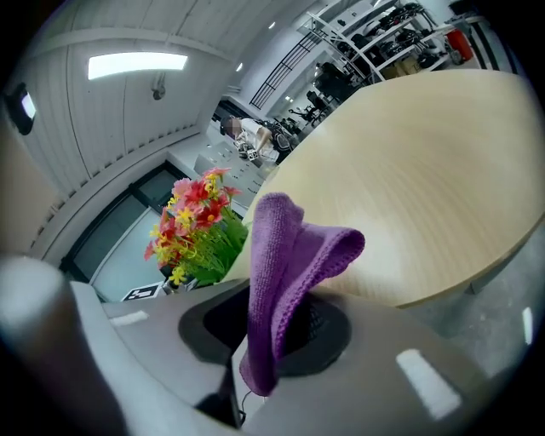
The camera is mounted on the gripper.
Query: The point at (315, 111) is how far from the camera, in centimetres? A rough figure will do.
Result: 398 cm, roughly.
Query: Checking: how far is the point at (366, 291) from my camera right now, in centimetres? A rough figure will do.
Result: Somewhere near 9 cm.
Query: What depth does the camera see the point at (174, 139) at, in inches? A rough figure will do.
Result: Looks like 89 in.
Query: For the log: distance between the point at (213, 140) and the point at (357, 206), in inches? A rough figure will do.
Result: I'd say 155 in.
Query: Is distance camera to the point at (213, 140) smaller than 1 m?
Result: no
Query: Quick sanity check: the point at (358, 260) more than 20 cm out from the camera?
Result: no
